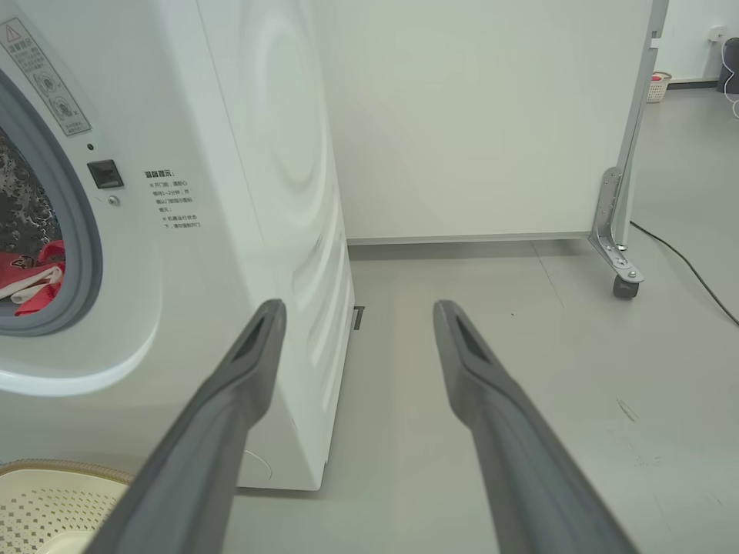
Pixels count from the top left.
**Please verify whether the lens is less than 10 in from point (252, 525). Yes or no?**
no

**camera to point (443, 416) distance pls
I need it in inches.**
about 23.8 in

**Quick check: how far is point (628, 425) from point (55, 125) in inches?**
about 30.0 in

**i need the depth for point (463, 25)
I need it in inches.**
about 29.2 in

